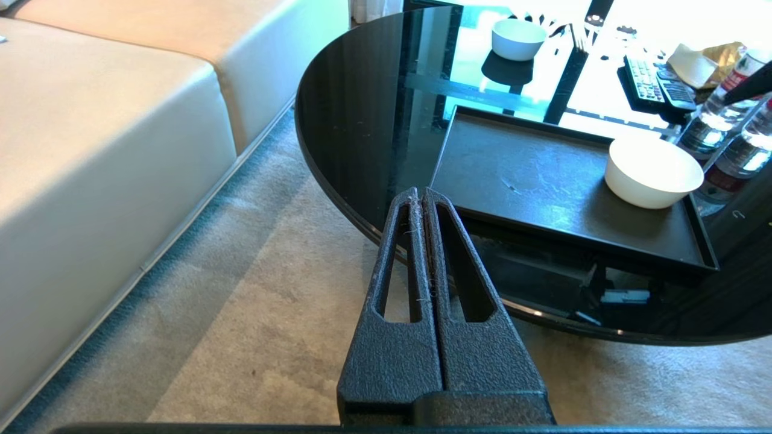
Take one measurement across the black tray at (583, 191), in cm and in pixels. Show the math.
True size ≈ 35.6 cm
Edges: (442, 150), (702, 226)
Size in the image = sqrt((702 - 442)^2 + (226 - 150)^2) = 271 px
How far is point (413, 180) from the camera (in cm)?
55.0
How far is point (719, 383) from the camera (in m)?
0.825
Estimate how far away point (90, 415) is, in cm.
72.6
